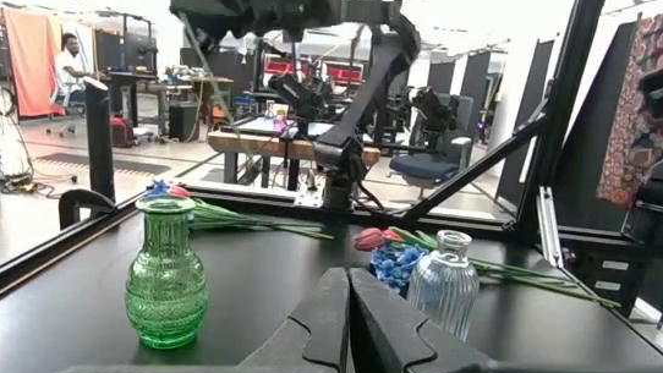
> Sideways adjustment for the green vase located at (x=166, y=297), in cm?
14.0 cm to the left
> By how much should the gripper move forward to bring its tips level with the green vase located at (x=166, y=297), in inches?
8.1 in
